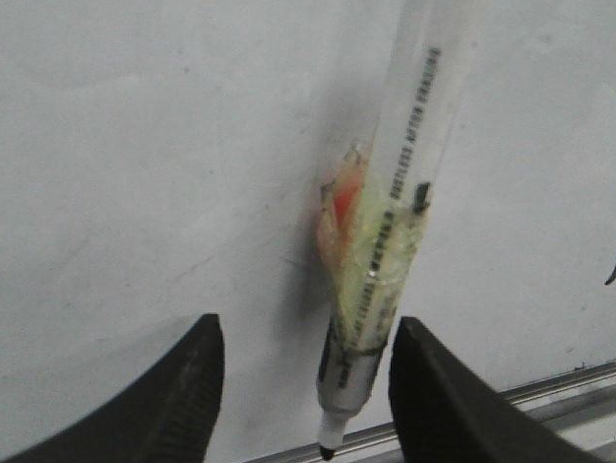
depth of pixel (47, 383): 12.2 centimetres
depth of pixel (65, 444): 6.5 centimetres
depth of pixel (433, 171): 9.9 centimetres
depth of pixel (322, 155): 11.6 centimetres
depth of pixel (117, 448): 6.4 centimetres
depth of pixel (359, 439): 17.7 centimetres
